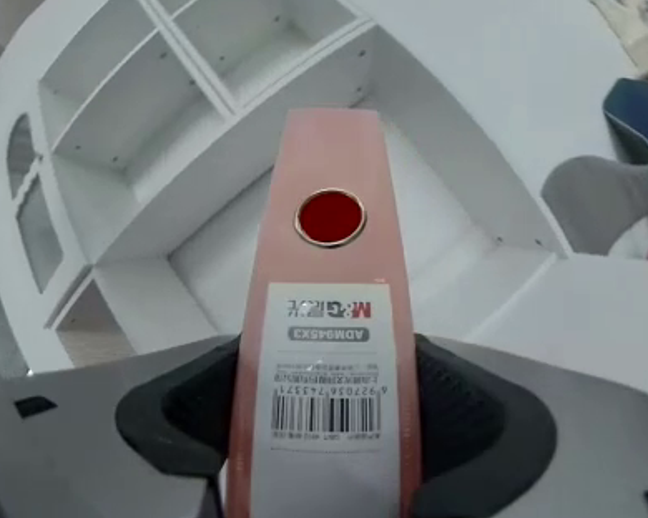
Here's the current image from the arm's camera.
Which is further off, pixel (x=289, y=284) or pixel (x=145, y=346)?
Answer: Pixel (x=145, y=346)
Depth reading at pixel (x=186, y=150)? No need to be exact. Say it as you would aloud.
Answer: Sixty centimetres
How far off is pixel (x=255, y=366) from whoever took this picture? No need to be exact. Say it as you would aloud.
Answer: Ten centimetres
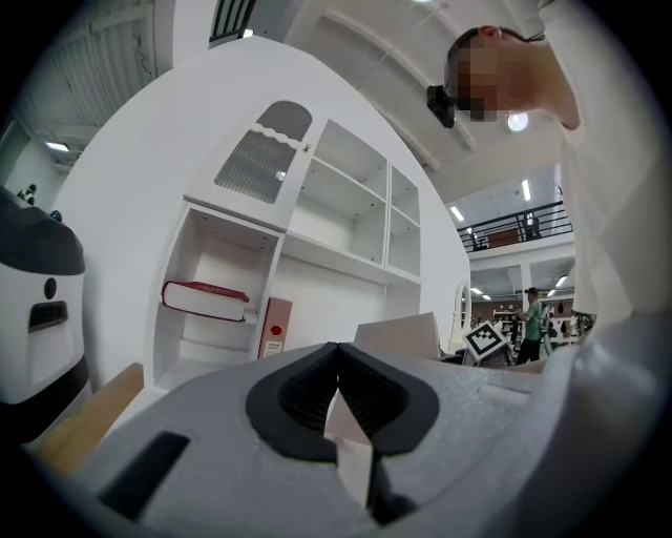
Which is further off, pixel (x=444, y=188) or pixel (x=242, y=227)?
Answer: Pixel (x=444, y=188)
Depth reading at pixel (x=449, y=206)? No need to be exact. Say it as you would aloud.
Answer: Four hundred thirty-four centimetres
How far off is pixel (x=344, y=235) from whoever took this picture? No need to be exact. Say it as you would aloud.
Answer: Eighty-five centimetres
